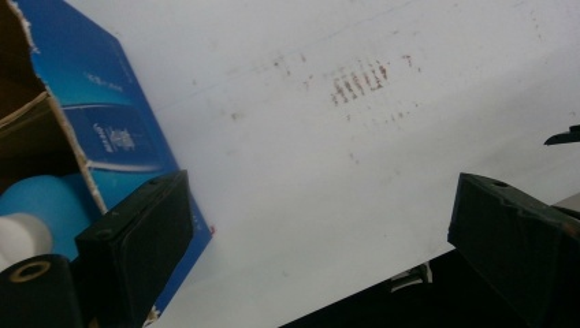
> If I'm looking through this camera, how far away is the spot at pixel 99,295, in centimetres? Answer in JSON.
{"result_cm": 6.3}
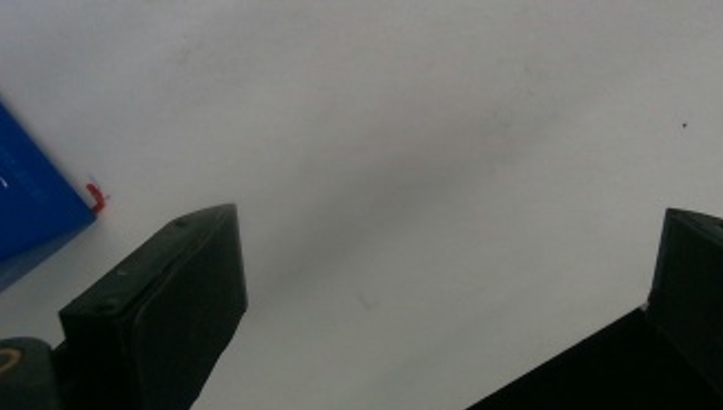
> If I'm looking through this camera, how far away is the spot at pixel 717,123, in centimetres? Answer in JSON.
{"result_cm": 16.3}
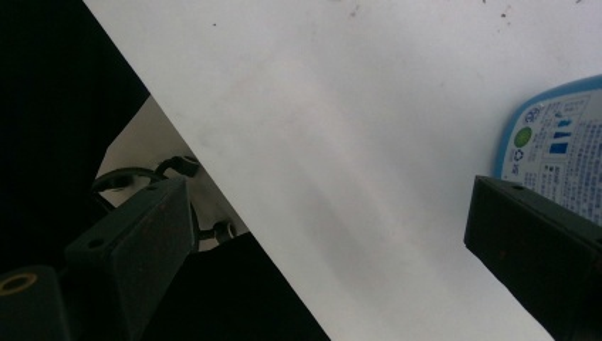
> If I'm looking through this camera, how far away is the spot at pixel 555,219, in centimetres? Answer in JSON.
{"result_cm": 6.8}
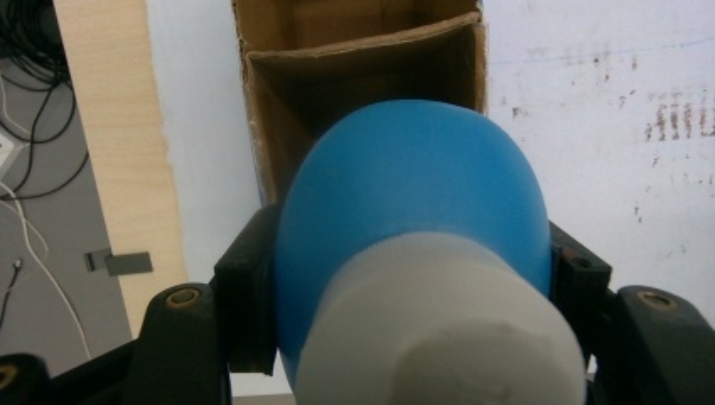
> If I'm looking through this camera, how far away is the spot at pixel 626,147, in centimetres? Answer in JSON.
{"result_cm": 31.6}
